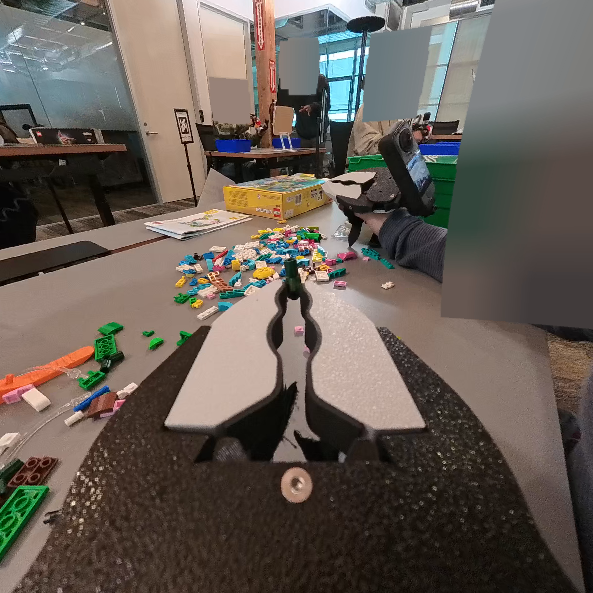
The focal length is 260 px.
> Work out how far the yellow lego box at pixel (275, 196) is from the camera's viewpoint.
Somewhere near 23.9 inches.
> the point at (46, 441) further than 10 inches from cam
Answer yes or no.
no
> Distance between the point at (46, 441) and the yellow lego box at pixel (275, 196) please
About 21.9 inches apart.
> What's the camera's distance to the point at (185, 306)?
That's 12.1 inches.
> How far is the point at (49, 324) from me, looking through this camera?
Its depth is about 10.8 inches.
